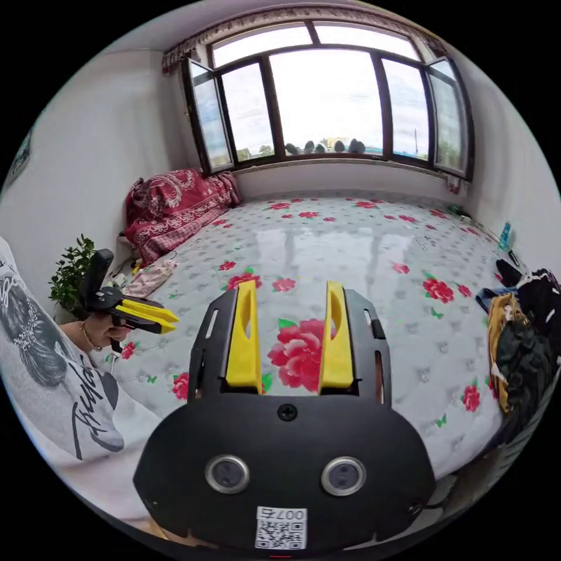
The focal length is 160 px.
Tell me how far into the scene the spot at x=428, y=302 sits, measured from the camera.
approx. 0.367 meters
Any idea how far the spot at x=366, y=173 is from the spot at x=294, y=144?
approx. 0.755 meters
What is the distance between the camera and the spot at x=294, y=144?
approx. 1.264 meters
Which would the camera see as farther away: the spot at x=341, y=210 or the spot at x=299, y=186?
the spot at x=299, y=186
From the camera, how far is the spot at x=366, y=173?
approx. 1.111 meters
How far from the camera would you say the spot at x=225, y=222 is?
approx. 1.101 meters
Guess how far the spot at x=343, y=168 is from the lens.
approx. 1.132 meters
